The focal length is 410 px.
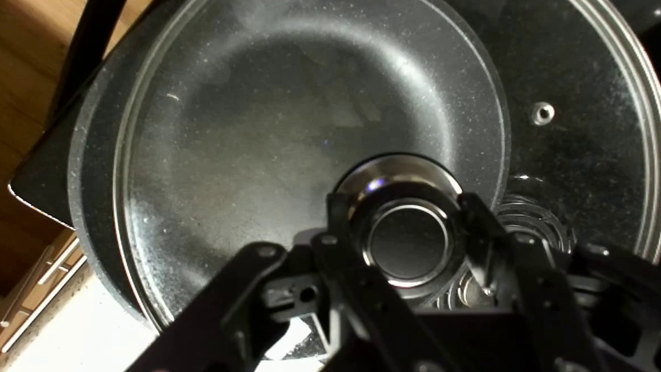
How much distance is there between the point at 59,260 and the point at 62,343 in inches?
8.22

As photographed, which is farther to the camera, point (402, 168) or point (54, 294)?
point (54, 294)

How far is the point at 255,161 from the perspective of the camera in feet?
0.97

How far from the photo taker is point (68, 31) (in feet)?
3.22

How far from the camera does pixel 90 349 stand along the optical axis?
0.40m

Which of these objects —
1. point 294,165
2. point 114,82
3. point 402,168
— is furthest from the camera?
point 294,165

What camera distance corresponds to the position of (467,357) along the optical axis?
83 mm

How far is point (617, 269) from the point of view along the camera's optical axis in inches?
4.34

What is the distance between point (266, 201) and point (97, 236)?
0.11 metres

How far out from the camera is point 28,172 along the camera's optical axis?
0.27 metres

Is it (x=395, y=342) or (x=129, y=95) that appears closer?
(x=395, y=342)

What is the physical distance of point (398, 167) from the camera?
168mm

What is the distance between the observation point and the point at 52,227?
1160mm

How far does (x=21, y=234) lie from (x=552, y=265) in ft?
4.55

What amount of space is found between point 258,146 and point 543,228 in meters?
0.29

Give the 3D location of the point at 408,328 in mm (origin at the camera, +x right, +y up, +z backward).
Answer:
(15, -28, -80)

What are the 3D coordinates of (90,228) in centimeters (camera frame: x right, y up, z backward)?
(-14.2, -2.5, -24.4)

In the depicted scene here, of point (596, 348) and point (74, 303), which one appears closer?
point (596, 348)

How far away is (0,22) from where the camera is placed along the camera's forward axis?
94.2 centimetres

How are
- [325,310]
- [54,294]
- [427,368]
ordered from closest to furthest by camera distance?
1. [427,368]
2. [325,310]
3. [54,294]

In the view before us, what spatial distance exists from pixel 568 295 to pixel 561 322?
1.2 cm

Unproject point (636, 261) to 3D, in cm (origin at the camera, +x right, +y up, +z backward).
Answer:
(8.4, -2.1, -11.4)

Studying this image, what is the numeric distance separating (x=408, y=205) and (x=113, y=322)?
353 mm
